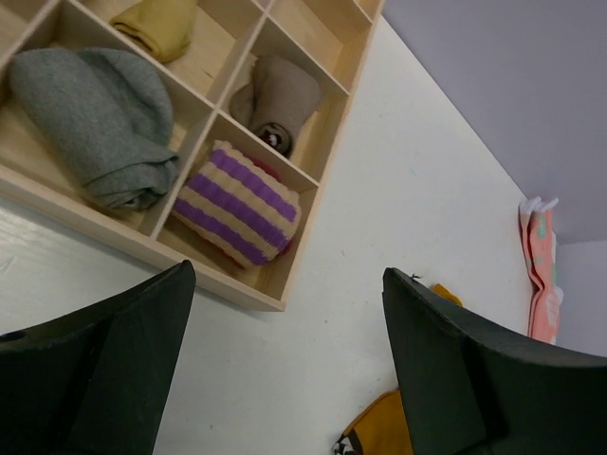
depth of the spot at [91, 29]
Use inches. About 9.0 in from the camera.
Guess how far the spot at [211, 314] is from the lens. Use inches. I'd estimate 11.8 in.
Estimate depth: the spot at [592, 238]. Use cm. Looks like 80.8 cm.
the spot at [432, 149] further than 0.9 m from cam no
